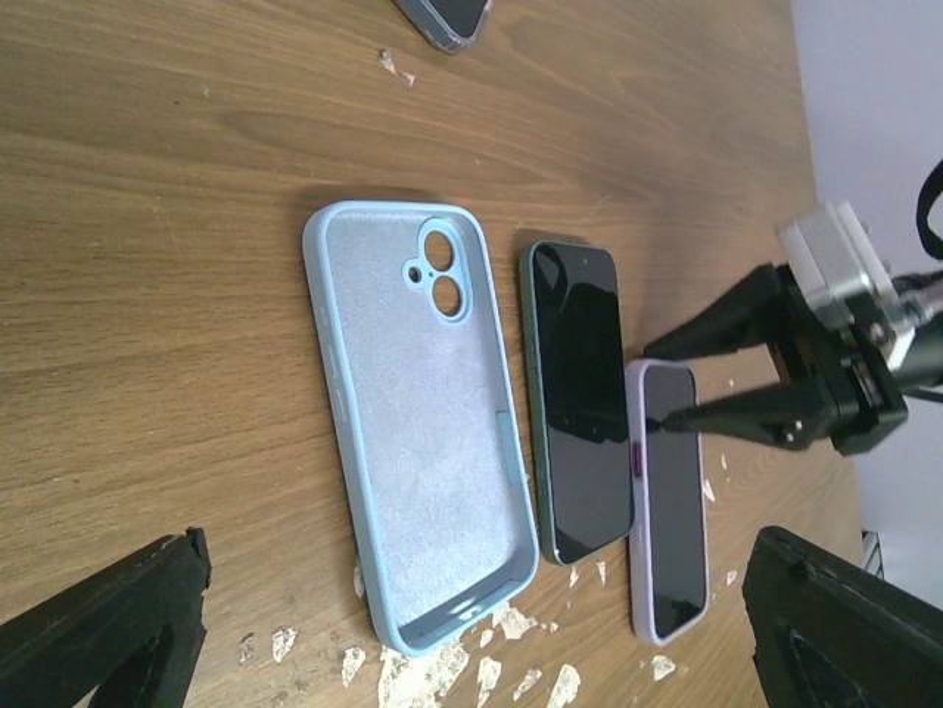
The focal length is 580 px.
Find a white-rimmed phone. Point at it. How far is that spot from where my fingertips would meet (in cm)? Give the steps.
Where the fingertips would meet: pixel (473, 567), depth ≈ 9.5 cm
White-rimmed phone: pixel (669, 531), depth ≈ 31.5 cm
Ahead = object depth - fingertip depth = 31.5 - 9.5 = 22.0 cm
Right of the fingertips ≈ 10.9 cm
Down from the fingertips ≈ 6.0 cm
Total distance = √(ahead² + right² + down²) = √(22.0² + 10.9² + 6.0²) = 25.3 cm
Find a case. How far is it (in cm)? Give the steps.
Position in the image: (417, 376)
Edge pixels: (386, 202), (462, 629)
Span in pixels = √((462 - 386)² + (629 - 202)²) = 434 px
Real span ≈ 15.1 cm
Depth = focal length × real span / span in pixels = 580 × 15.1 / 434 = 20.2 cm
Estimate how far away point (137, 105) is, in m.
0.152
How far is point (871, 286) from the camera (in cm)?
22.1
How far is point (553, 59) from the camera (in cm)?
29.6
